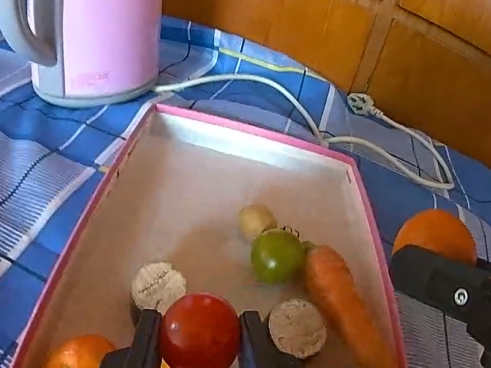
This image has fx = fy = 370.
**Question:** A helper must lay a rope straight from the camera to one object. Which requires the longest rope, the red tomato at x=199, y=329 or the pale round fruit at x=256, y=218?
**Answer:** the pale round fruit

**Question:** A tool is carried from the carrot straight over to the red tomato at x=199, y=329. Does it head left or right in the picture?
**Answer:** left

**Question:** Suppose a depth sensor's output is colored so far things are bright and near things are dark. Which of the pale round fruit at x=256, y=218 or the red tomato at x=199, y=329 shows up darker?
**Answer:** the red tomato

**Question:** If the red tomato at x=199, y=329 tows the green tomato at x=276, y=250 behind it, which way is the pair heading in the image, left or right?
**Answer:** left

